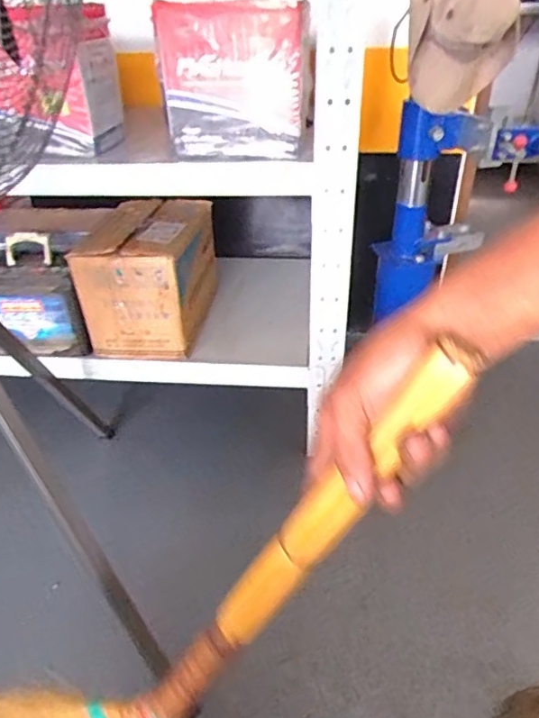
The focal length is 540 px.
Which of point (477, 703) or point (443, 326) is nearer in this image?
point (443, 326)

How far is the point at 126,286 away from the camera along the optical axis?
1.174m

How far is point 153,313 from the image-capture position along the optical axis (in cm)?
121.3

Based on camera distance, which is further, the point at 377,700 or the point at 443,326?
the point at 377,700

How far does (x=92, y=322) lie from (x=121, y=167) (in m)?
0.365

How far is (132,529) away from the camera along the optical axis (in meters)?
1.353

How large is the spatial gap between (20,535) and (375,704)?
3.027 feet

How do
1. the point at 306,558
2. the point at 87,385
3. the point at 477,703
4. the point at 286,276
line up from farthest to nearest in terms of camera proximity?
1. the point at 286,276
2. the point at 87,385
3. the point at 477,703
4. the point at 306,558

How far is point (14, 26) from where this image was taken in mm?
979

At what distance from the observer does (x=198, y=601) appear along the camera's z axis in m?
1.369

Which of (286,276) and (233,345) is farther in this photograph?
(286,276)

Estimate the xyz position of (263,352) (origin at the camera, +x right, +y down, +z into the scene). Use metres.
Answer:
(-0.015, -0.015, 1.317)

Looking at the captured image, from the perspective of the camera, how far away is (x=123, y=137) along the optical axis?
4.108ft

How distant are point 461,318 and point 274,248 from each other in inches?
57.71

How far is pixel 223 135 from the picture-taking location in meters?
1.029

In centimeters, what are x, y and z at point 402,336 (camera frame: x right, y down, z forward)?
(8.2, -1.4, 33.3)

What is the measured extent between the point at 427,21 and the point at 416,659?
113.5cm

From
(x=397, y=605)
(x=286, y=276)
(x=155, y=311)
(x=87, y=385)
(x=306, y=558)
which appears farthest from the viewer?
(x=286, y=276)

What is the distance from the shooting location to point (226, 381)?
1264mm

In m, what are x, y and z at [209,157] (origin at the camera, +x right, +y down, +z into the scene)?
(-0.115, -0.386, 1.032)

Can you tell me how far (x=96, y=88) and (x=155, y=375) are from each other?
63.8 centimetres

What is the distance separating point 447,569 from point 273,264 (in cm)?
102.8

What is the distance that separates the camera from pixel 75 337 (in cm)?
126.4
